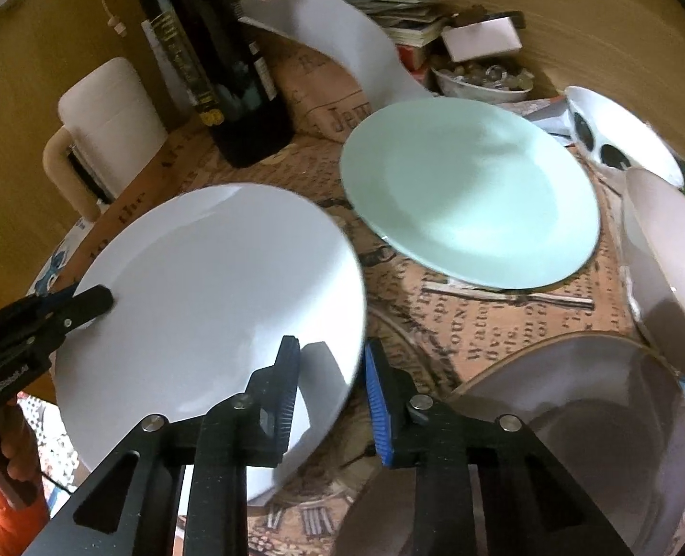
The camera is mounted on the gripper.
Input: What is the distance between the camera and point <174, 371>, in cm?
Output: 13
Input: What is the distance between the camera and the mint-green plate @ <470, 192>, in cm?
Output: 18
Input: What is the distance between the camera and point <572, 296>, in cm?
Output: 13
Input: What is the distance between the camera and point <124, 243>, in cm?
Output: 17
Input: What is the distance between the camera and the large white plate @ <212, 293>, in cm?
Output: 15
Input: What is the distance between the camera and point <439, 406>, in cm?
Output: 7
